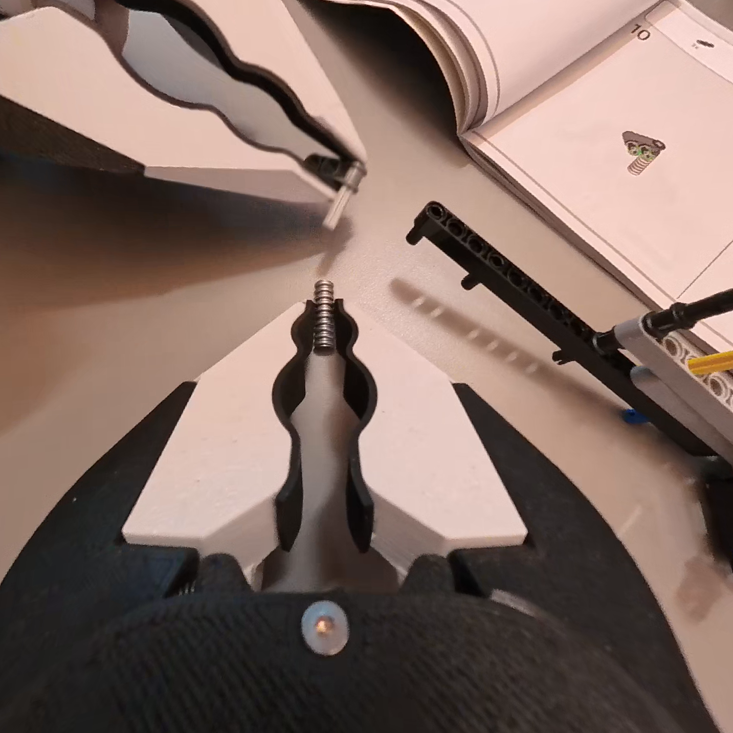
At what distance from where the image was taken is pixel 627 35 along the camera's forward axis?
0.184 meters

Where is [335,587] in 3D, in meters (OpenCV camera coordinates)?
(-0.011, 0.069, 0.136)

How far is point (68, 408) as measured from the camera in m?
0.140

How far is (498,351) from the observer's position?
15.6 cm

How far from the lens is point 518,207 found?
16.9cm

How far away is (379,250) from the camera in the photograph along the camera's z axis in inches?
6.34

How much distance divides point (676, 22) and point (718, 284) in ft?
0.410

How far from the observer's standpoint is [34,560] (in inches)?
2.25

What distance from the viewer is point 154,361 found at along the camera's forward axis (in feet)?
0.478

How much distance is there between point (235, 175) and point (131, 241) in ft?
0.218

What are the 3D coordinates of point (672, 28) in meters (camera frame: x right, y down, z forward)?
(0.133, -0.150, 0.187)

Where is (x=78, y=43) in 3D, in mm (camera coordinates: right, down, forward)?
(-72, -81, 90)

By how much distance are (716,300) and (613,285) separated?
6.3 cm

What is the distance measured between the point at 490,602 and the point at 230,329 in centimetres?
12.4

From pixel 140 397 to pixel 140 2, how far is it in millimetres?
119

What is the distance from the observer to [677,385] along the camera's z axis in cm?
12.5

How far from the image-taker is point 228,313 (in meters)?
0.151

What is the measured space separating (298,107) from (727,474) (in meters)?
0.178
